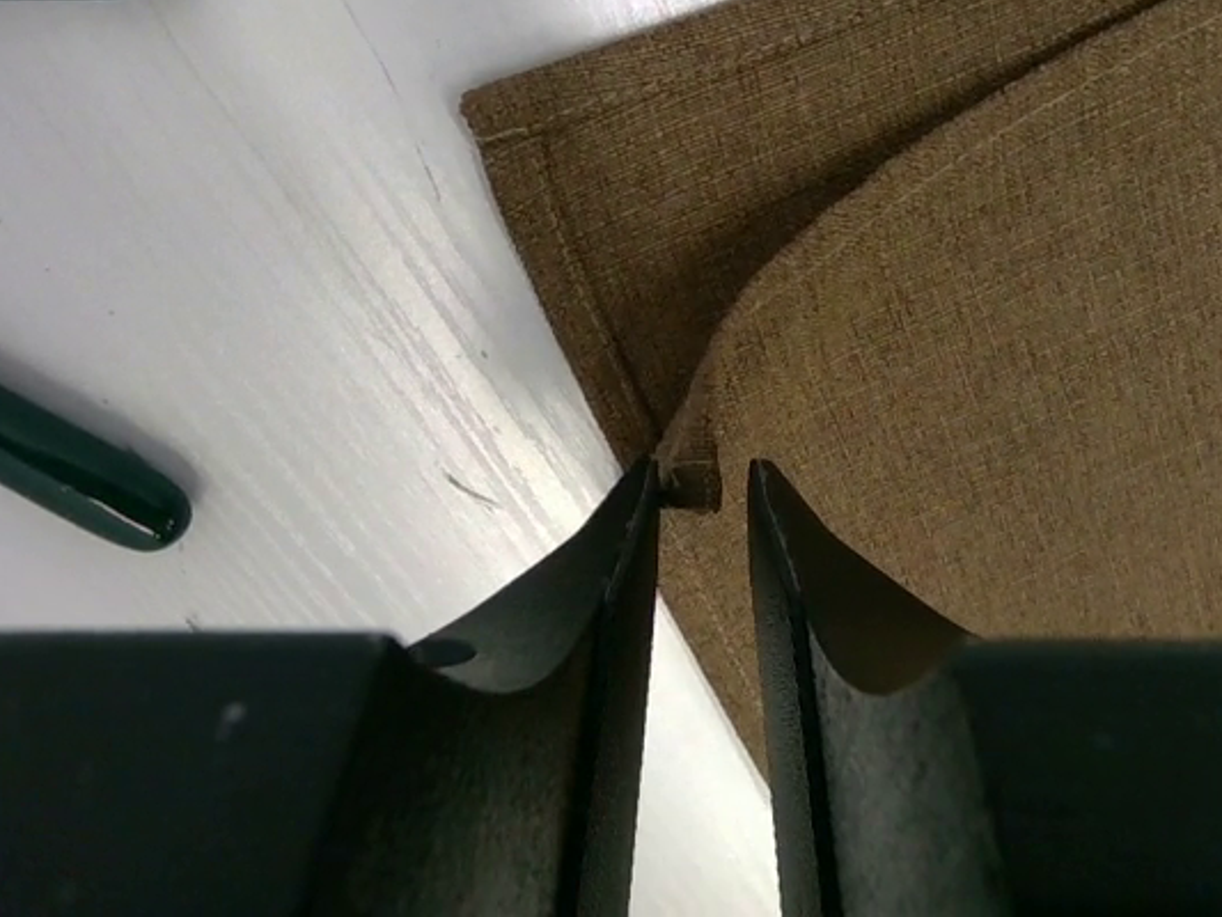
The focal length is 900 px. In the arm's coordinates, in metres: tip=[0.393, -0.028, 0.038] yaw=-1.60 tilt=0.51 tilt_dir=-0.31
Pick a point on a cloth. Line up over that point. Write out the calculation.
Cloth: pixel (1030, 223)
Spot straight below the gripper: (683, 426)
Error right in the image ≈ 0.067 m
Error up in the image ≈ 0.035 m
Image right, in the arm's axes = (cos(yaw), sin(yaw)) = (cos(-1.60), sin(-1.60)) = (-0.029, -1.000)
Image up, in the arm's axes = (-sin(yaw), cos(yaw)) = (1.000, -0.029)
Move = error right * image right + error up * image up = 0.067 * (-0.029, -1.000) + 0.035 * (1.000, -0.029) = (0.033, -0.068) m
Goal = tip + move = (0.393, -0.028) + (0.033, -0.068) = (0.426, -0.096) m
Length of the move = sqrt(0.033^2 + (-0.068)^2) = 0.076 m
Lined up to begin with (within 0.02 m)? 0.076 >= 0.02, so no
